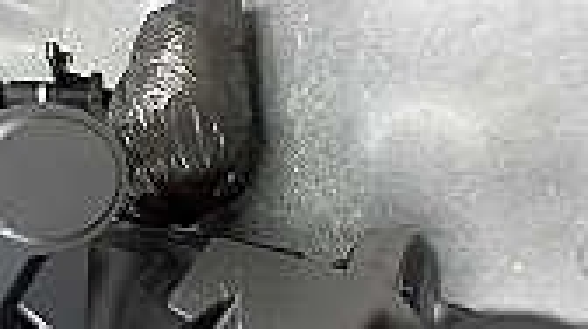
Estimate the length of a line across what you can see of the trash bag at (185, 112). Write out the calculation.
True size ≈ 17.9 cm
Edge pixels: (109, 118), (245, 108)
Size in pixels = √((245 − 109)² + (118 − 108)²) = 136 px
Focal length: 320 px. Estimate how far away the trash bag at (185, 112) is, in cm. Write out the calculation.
Distance from the camera = focal length × true size ÷ size in pixels = 320 × 17.9 ÷ 136 = 42.1 cm
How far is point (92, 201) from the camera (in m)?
0.25
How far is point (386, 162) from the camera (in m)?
0.41
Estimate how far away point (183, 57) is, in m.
0.42
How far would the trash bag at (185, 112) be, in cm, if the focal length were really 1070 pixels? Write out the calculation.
Distance from the camera = focal length × true size ÷ size in pixels = 1070 × 17.9 ÷ 136 = 140.8 cm
